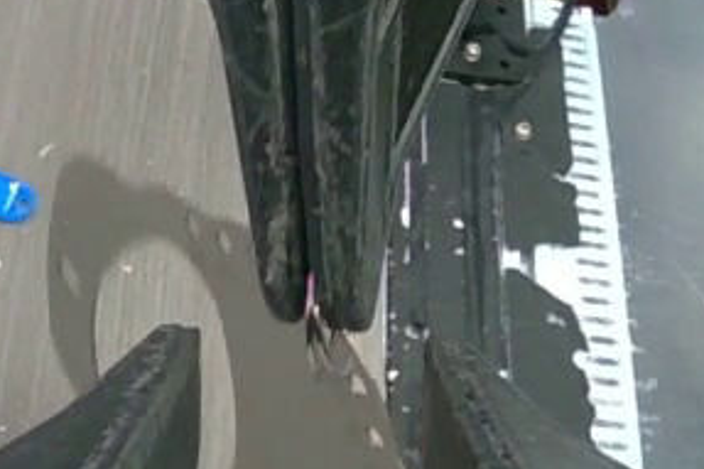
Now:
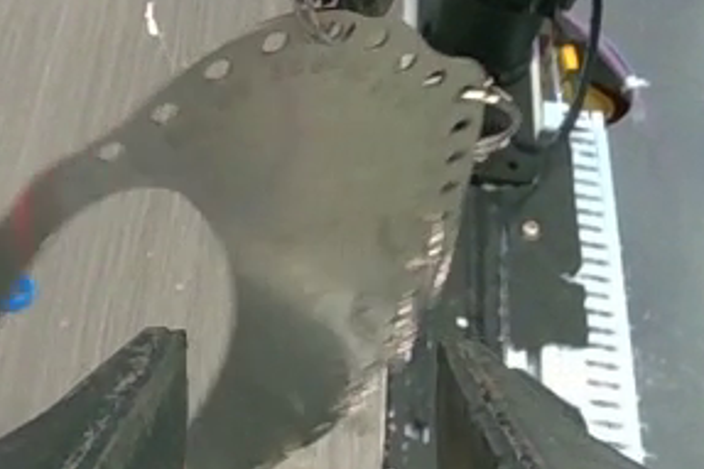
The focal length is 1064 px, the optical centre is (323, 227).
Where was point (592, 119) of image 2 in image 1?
[581, 14]
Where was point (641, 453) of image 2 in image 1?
[630, 350]
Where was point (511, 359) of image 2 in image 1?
[507, 264]
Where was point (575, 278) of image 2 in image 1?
[566, 178]
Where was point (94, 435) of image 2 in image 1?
on the gripper
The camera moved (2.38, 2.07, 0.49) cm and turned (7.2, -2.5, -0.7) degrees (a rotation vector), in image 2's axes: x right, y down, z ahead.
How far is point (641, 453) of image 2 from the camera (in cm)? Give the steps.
Same point in image 1: (630, 350)
Lens distortion: small
Corrected for the turn = (630, 350) rotated by (-7.2, 2.5, 0.7) degrees = (686, 495)
Shift in x = 686 - 641 = 45 px
Pixels from centre = 686 - 323 = 363 px
Depth = (focal length × move right - pixels from centre × move ahead) / shift = (1064 × 2.38 - 363 × 0.49) / 45 = (2532.32 - 177.87) / 45 = 2354.45 / 45 = 52.3 cm
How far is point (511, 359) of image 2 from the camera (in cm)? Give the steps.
Same point in image 1: (507, 264)
Lens distortion: small
Corrected for the turn = (507, 264) rotated by (-7.2, 2.5, 0.7) degrees = (557, 403)
Shift in x = 557 - 511 = 46 px
Pixels from centre = 557 - 323 = 234 px
Depth = (focal length × move right - pixels from centre × move ahead) / shift = (1064 × 2.38 - 234 × 0.49) / 46 = (2532.32 - 114.66) / 46 = 2417.66 / 46 = 52.6 cm
